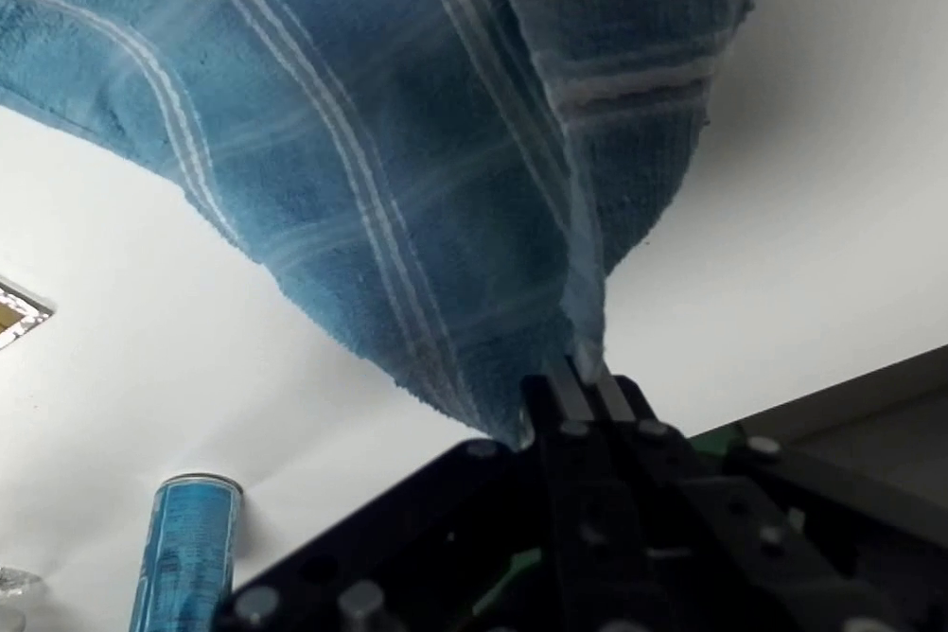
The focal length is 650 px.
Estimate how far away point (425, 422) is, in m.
0.484
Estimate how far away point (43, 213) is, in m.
0.306
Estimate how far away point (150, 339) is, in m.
0.380
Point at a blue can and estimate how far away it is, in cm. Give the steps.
Pixel: (185, 578)
Opposite edges: (142, 563), (230, 580)
Size in the image = sqrt((230 - 142)^2 + (580 - 563)^2) = 90 px
True size ≈ 6.2 cm
Depth = focal length * true size / size in the image = 650 * 6.2 / 90 = 44.8 cm
